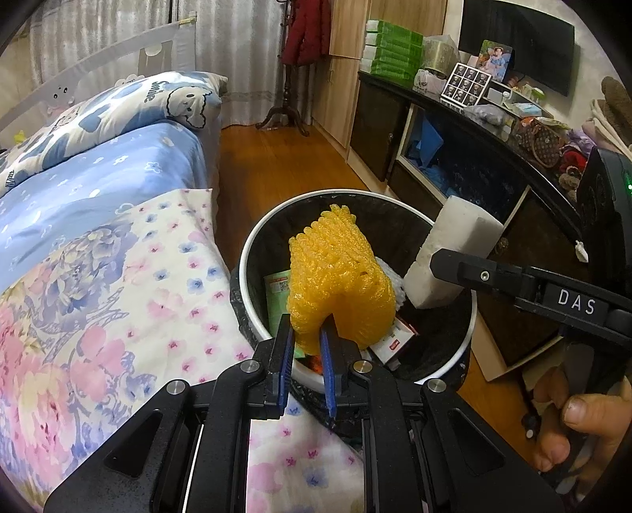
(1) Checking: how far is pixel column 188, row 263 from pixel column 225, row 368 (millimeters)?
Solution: 106
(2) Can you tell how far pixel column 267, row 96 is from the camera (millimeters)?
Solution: 1787
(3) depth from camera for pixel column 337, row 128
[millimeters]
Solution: 1525
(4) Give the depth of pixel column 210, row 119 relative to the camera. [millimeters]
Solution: 637
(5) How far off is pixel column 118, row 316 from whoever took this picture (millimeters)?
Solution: 167
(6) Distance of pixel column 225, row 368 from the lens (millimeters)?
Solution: 155
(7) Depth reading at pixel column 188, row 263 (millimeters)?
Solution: 210
